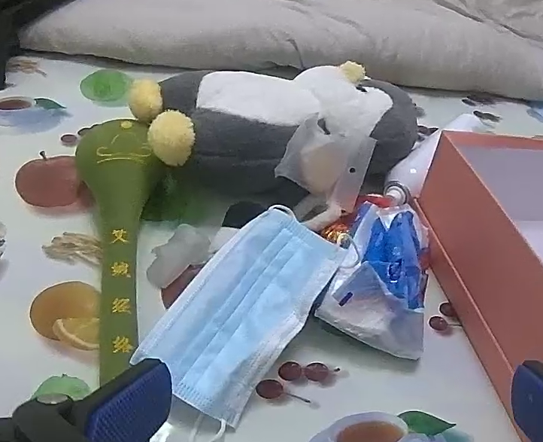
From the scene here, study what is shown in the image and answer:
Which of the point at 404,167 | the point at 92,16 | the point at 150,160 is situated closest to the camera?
the point at 150,160

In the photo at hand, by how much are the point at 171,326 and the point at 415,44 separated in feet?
2.10

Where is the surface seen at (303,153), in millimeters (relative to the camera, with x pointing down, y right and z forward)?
(-66, 30, 543)

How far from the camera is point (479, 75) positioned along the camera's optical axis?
2.901 ft

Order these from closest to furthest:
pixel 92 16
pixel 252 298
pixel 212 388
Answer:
1. pixel 212 388
2. pixel 252 298
3. pixel 92 16

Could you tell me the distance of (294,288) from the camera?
1.467 feet

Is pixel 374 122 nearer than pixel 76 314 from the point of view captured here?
No

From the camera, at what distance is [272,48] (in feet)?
2.58

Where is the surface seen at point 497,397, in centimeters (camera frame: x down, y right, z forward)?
(15.4, 19.4, 44.5)

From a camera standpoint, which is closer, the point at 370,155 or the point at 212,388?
the point at 212,388

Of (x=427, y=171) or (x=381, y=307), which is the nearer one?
(x=381, y=307)

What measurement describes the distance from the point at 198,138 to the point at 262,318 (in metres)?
0.19

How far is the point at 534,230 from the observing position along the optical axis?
0.64 meters

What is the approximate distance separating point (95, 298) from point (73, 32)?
47.1 cm

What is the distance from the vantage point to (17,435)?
3.35 inches

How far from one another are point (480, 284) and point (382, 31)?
50.4 cm

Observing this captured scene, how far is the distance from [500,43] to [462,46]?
0.10m

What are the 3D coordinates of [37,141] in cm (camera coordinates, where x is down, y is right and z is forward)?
(-9.4, -27.8, 62.3)

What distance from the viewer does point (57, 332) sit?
43.3 cm

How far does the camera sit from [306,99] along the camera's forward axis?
1.955ft

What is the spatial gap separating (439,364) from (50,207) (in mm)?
407

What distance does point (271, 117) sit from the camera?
0.55 meters

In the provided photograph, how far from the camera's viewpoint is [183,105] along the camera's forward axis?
1.906ft
